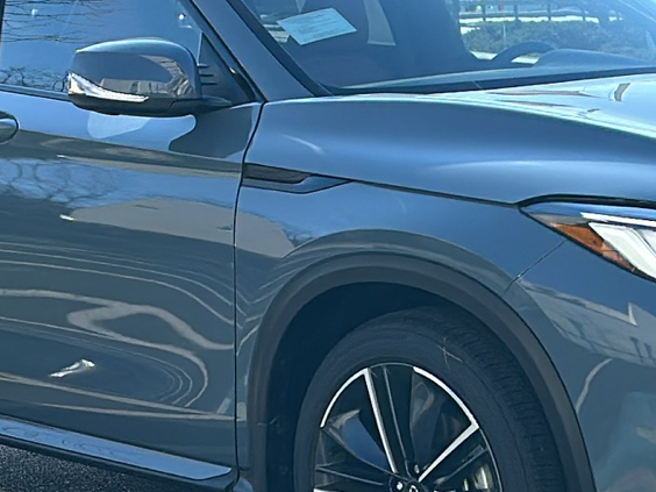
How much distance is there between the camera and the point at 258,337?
14.7ft

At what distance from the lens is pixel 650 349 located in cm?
373

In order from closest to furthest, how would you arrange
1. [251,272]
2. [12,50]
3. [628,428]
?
1. [628,428]
2. [251,272]
3. [12,50]

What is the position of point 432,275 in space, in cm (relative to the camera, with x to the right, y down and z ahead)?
(22, 6, 407)

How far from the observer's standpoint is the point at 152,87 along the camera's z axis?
458 centimetres

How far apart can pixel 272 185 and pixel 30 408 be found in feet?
3.73

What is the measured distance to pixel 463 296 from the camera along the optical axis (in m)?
4.02

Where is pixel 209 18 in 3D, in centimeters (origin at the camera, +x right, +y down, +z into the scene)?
(-29, -57, 480)

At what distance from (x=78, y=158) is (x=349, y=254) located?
99cm

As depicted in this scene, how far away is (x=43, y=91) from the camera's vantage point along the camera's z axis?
5.12m

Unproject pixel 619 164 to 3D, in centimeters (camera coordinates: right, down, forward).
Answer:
(60, -17, 393)

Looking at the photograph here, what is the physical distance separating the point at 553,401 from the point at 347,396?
1.98ft

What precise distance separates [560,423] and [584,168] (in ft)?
1.75

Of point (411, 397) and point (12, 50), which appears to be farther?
point (12, 50)

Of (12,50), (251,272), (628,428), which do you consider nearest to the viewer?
(628,428)

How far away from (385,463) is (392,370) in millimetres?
220

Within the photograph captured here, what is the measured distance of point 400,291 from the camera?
14.1 feet

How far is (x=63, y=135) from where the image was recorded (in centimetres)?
496

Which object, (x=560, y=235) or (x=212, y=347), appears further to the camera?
(x=212, y=347)

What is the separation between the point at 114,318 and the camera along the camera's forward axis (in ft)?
15.8

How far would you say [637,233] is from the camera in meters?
3.79

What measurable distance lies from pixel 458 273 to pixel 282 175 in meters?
0.61
